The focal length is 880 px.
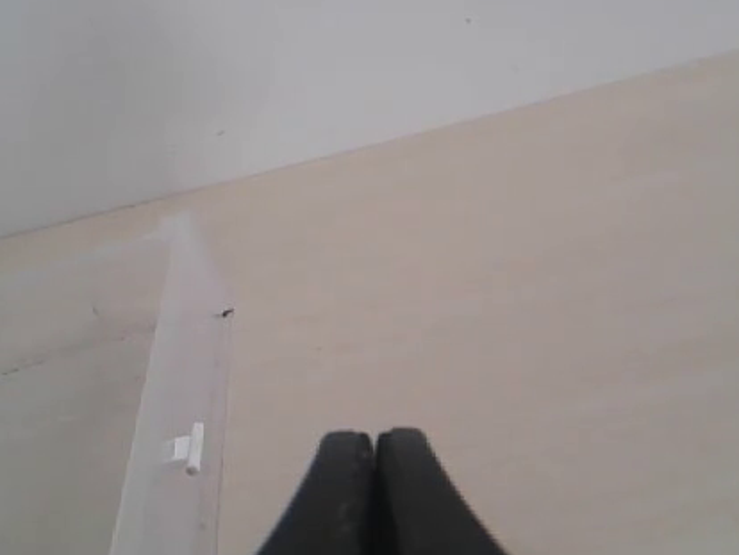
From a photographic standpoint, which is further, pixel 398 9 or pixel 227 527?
pixel 398 9

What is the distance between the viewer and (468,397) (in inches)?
16.53

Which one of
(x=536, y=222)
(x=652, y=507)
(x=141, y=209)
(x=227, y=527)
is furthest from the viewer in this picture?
(x=141, y=209)

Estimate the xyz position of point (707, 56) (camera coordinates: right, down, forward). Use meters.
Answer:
(0.258, -0.169, 0.674)

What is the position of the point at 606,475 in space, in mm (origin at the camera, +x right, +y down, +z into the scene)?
(96, 80, 361)

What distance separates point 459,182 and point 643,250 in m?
0.161

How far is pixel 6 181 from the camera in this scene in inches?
27.88

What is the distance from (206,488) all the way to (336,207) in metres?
0.267

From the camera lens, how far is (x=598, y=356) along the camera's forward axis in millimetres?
421

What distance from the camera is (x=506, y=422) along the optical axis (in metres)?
0.400

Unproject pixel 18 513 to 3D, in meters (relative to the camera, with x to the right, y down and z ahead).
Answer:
(-0.171, 0.115, 0.436)

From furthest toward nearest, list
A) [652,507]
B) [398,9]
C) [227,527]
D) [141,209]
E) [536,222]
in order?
[141,209] > [398,9] > [536,222] > [227,527] > [652,507]

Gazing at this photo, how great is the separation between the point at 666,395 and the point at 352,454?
31.2 cm

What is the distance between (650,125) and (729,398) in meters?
0.279

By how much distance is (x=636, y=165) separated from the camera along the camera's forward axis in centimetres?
56.5

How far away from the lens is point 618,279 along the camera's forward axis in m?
0.468

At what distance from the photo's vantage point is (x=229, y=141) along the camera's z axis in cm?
69.7

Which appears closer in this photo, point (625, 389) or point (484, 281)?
point (625, 389)

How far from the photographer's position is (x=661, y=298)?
1.464 ft

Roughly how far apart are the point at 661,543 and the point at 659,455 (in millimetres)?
43

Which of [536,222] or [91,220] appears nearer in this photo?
[536,222]

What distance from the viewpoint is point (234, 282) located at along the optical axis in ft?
1.869

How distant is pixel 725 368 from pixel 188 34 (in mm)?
436
